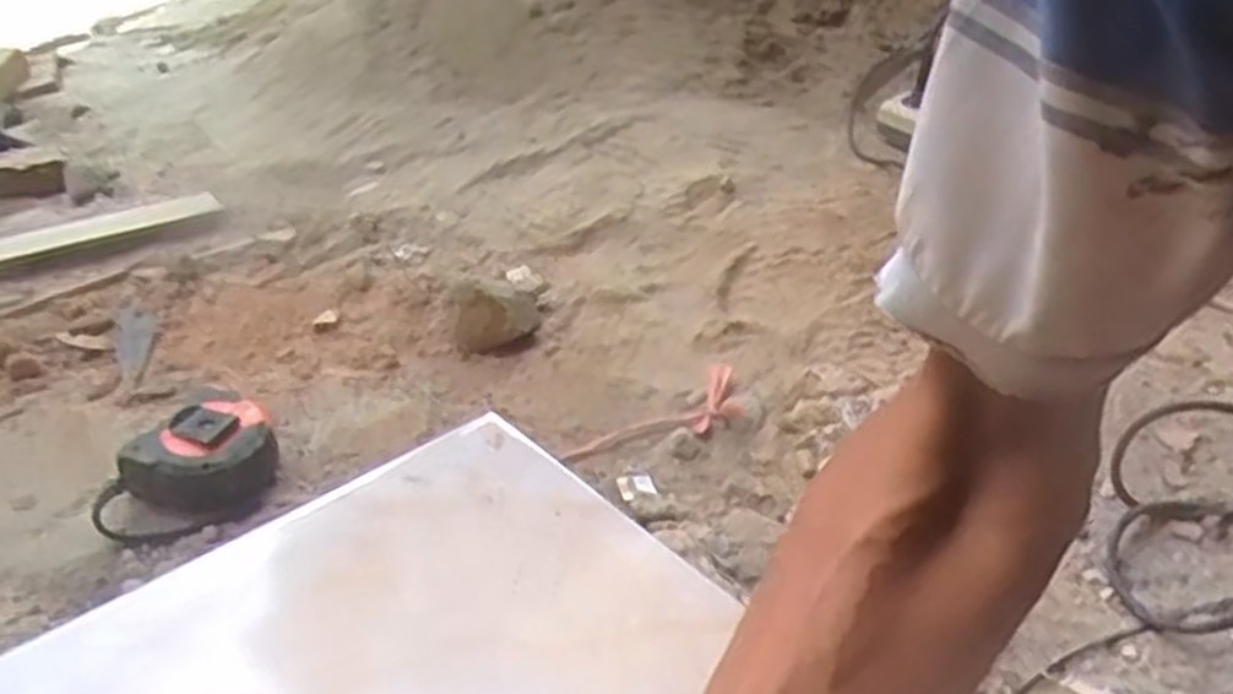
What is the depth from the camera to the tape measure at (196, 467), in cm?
65.0
